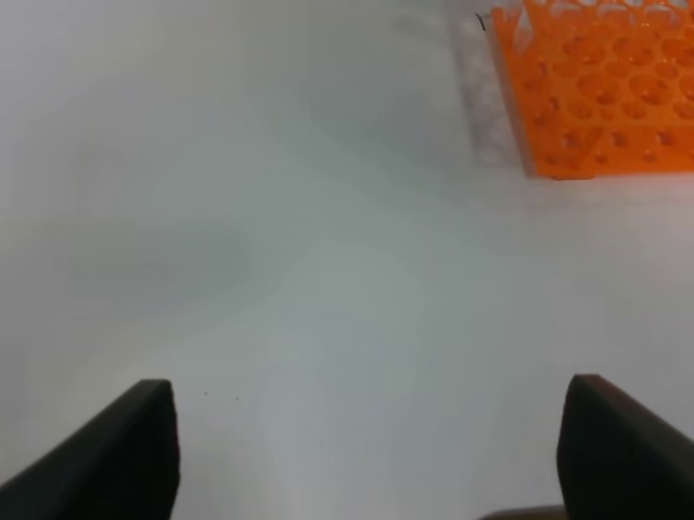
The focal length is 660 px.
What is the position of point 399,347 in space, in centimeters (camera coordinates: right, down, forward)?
(2.6, 4.6, 36.2)

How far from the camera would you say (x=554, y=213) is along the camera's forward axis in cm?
42.4

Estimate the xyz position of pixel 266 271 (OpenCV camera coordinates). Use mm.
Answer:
(-50, 4, 377)

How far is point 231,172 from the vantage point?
16.18 inches

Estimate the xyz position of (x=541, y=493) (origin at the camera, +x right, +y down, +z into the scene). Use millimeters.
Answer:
(93, 113, 328)

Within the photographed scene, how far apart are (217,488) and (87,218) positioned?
174 millimetres

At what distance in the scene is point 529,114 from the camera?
450 millimetres

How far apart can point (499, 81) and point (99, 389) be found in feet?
1.115

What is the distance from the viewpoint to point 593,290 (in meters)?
0.397

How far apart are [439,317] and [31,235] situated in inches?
9.19

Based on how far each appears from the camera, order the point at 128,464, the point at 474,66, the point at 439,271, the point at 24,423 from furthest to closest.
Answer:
1. the point at 474,66
2. the point at 439,271
3. the point at 24,423
4. the point at 128,464

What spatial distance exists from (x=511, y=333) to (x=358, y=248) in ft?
0.331

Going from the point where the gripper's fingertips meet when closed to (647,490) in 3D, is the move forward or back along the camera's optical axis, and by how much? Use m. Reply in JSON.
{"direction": "back", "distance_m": 0.032}

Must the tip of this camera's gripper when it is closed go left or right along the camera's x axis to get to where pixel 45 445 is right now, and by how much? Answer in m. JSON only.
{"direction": "left", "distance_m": 0.147}

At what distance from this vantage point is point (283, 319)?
36.2 centimetres

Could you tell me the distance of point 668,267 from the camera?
0.412 m

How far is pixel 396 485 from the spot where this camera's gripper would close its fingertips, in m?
0.213

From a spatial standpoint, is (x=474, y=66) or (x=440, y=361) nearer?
(x=440, y=361)

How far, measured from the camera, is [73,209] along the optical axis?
1.257ft

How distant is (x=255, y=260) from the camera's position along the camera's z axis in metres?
0.379

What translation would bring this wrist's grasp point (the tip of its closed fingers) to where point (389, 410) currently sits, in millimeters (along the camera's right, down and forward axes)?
(16, 46, 218)

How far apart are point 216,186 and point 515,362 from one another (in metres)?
0.205

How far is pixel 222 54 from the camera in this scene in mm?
464

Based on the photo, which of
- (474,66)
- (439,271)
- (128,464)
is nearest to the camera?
(128,464)

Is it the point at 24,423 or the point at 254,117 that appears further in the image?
the point at 254,117

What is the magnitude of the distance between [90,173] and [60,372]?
0.417ft

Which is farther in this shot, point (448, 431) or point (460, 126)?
point (460, 126)
